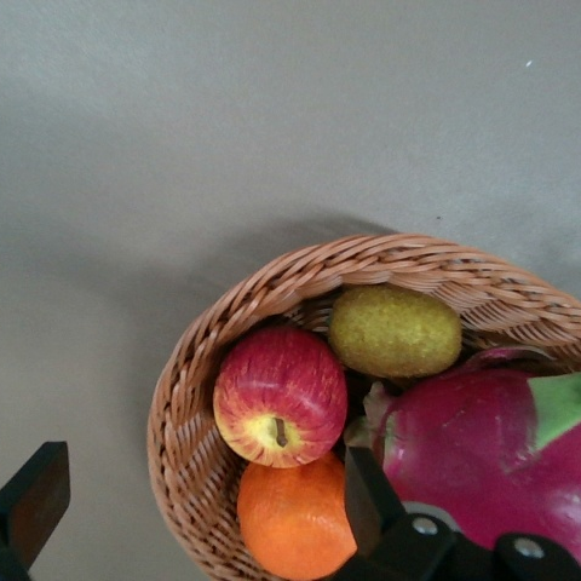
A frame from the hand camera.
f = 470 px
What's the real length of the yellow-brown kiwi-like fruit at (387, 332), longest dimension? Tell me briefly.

My estimate is 0.065 m.

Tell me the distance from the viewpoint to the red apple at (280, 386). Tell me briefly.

I'd estimate 0.220 m.

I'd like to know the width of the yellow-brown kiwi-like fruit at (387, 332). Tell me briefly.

Maybe 0.046 m.

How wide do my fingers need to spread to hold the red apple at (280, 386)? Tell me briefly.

It's about 0.067 m across.

